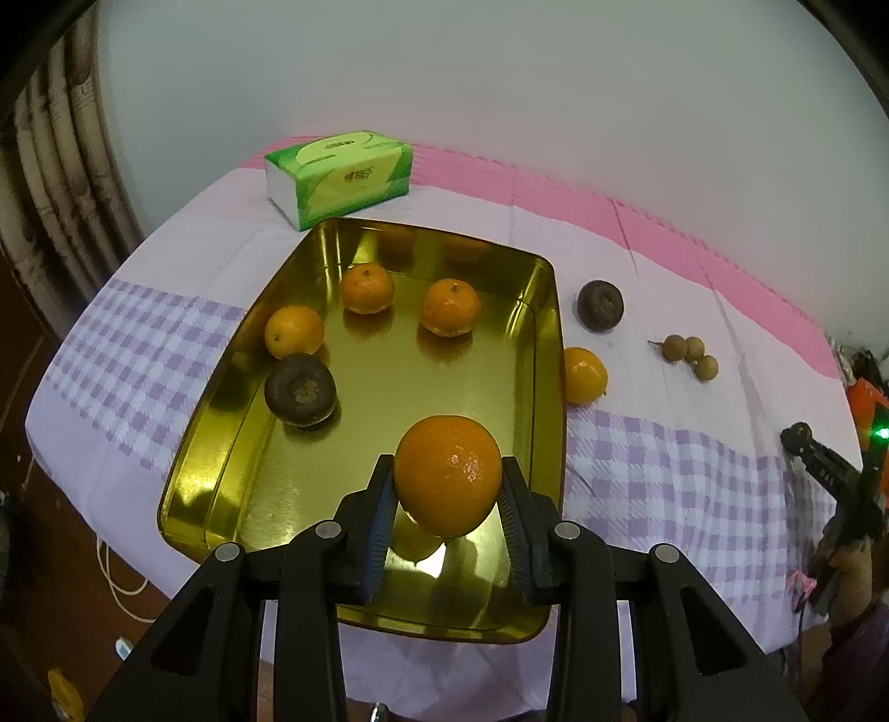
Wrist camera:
**Figure out whether the orange at (445, 470) or the green tissue box is nearer the camera. Tell me briefly.**
The orange, by the look of it.

**Is the breadth of the orange at (445, 470) smaller than 2.4 in? (yes/no)**
yes

**The gold tray — depth, in inches? Tell me briefly.**
6.5 in.

**How much distance separates the camera from the dark fruit at (300, 389), in inches? Tell me briefly.**
Around 6.8 in.

